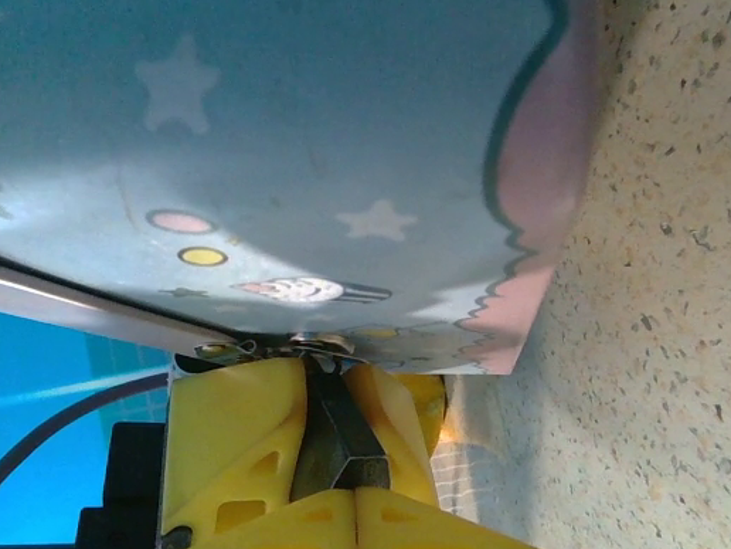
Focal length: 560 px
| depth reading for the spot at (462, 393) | 37.6 centimeters |
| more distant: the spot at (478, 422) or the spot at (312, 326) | the spot at (478, 422) |
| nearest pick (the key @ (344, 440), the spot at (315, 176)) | the spot at (315, 176) |
